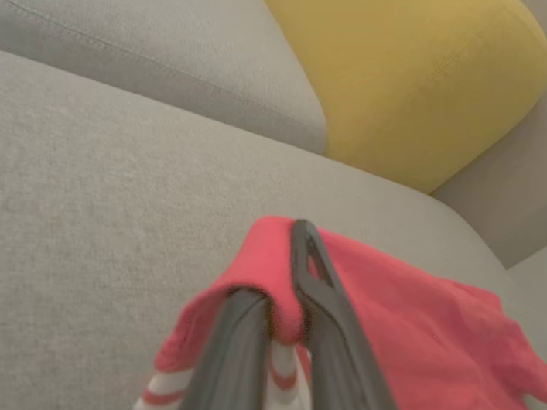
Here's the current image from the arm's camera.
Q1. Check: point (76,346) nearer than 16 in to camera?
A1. yep

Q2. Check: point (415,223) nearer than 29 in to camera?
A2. yep

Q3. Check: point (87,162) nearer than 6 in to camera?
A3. nope

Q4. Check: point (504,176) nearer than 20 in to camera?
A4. nope

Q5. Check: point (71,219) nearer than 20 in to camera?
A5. yep

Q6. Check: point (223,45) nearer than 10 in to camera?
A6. nope

